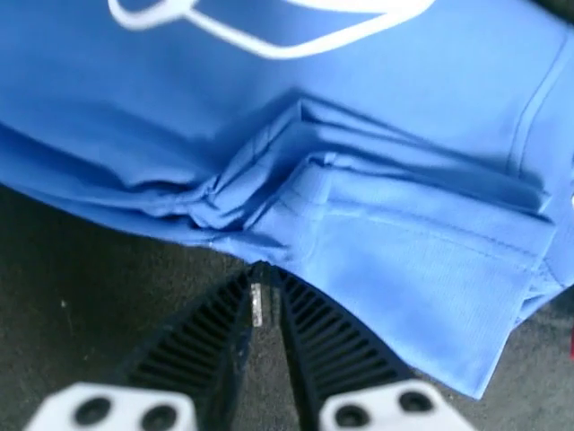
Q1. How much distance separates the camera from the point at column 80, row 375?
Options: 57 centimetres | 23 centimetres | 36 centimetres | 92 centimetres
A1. 23 centimetres

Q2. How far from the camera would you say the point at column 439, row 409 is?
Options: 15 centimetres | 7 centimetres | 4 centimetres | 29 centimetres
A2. 7 centimetres

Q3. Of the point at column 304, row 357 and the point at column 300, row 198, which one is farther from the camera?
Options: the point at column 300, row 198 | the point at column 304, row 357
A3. the point at column 300, row 198

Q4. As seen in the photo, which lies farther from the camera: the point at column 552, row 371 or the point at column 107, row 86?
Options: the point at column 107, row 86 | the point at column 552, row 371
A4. the point at column 552, row 371

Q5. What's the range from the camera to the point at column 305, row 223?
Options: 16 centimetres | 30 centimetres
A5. 16 centimetres

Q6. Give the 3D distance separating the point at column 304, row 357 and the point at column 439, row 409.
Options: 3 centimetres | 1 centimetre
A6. 3 centimetres

